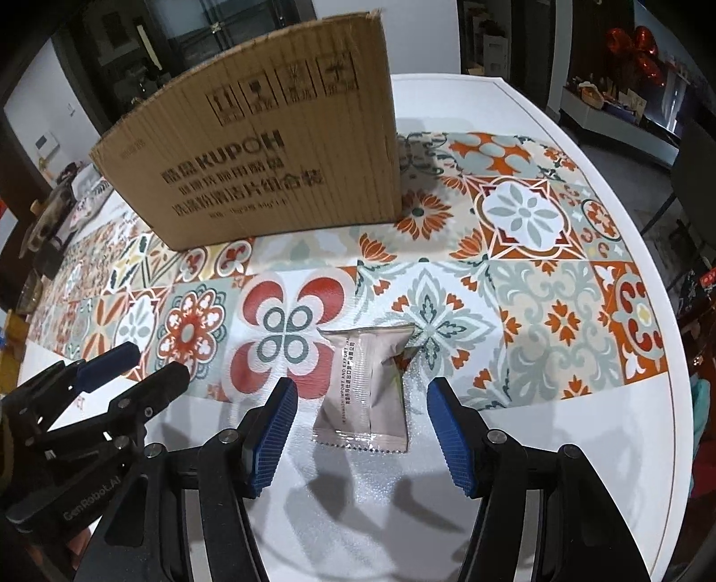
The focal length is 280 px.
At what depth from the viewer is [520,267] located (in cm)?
16.8

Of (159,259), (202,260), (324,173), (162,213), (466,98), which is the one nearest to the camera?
(324,173)

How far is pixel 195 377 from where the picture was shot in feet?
0.561

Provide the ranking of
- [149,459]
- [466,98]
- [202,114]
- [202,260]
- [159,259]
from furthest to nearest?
[466,98] → [159,259] → [202,260] → [202,114] → [149,459]

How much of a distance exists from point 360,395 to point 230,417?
0.092 m

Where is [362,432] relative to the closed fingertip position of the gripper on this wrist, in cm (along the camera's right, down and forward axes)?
(-0.1, 2.7, 0.2)

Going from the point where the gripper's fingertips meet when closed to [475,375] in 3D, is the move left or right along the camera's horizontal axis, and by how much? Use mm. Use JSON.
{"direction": "right", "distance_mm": 63}

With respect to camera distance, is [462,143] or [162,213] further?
[462,143]

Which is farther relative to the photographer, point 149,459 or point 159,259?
point 159,259

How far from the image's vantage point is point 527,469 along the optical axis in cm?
6.4

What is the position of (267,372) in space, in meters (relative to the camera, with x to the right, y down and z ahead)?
(-0.060, 0.041, 0.165)

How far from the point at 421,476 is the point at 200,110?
0.778 feet

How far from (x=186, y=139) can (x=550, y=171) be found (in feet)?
1.045

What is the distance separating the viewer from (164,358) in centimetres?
18.4

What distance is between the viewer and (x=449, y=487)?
0.386ft

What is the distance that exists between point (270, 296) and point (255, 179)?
0.274ft

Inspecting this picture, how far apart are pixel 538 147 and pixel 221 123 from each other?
12.48 inches

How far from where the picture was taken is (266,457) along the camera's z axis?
0.077 m

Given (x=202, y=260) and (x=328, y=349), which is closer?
(x=328, y=349)

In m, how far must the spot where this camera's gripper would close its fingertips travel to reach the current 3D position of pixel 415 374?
0.035

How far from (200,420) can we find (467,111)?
44.9cm

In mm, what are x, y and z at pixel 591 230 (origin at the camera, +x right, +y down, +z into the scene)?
(200, -68, 171)

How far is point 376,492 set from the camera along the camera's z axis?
0.404ft

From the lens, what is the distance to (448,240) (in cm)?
18.7

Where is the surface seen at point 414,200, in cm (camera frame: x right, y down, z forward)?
(4.3, -8.9, 21.2)

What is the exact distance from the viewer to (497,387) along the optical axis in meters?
0.137

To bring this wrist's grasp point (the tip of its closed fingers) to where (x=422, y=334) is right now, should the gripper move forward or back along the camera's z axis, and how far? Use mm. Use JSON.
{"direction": "forward", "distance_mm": 31}
